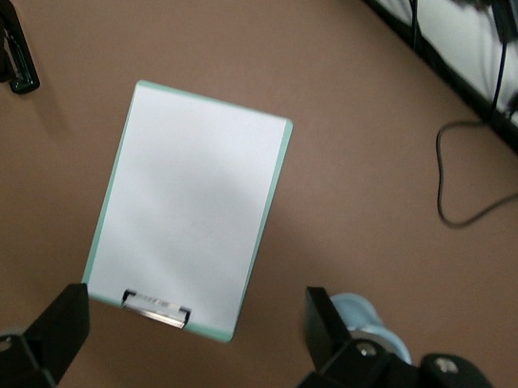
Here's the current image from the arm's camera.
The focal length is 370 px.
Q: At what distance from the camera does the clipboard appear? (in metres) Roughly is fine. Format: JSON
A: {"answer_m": 0.50}
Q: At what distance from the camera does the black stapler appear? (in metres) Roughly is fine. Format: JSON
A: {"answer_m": 0.47}
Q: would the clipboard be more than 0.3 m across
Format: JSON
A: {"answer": false}
